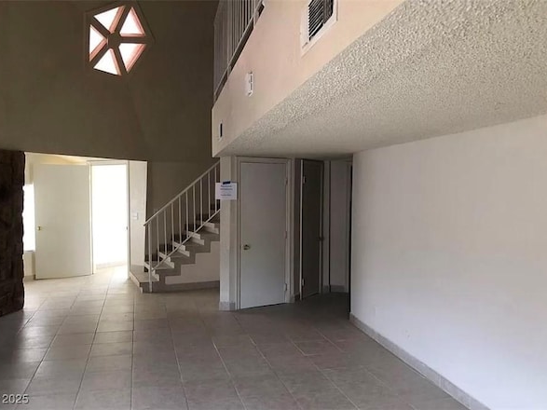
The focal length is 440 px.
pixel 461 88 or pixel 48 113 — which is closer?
pixel 461 88

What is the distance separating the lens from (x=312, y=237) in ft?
21.2

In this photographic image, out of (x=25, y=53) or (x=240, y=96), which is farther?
(x=25, y=53)

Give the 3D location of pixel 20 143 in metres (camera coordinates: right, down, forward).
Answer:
(-3.26, -0.78, 5.61)

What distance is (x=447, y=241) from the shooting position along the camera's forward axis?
3.41 meters

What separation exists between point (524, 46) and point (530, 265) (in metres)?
1.68

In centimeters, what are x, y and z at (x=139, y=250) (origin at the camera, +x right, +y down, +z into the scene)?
(-239, 81, 780)

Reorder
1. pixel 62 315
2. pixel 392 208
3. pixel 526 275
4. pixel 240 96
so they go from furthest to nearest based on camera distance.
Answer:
pixel 62 315 → pixel 392 208 → pixel 240 96 → pixel 526 275

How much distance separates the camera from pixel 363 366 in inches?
152

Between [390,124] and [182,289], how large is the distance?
5024 millimetres

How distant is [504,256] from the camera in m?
2.83

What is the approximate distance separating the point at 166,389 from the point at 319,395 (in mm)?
1174

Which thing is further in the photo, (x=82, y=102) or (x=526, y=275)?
(x=82, y=102)

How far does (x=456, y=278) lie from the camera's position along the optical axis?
10.8 ft

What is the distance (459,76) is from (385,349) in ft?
10.4

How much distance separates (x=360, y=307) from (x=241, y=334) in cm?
137

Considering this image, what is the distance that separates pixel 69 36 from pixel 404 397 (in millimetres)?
5404

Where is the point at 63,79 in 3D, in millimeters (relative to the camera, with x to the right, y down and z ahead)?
(-2677, -1600, 5575)

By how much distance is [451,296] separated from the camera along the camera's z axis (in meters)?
3.34

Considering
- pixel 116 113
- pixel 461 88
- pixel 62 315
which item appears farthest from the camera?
pixel 116 113

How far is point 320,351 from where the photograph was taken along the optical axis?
4210mm

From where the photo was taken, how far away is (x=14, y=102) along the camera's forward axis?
5.18 meters

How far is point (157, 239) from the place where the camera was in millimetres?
7536
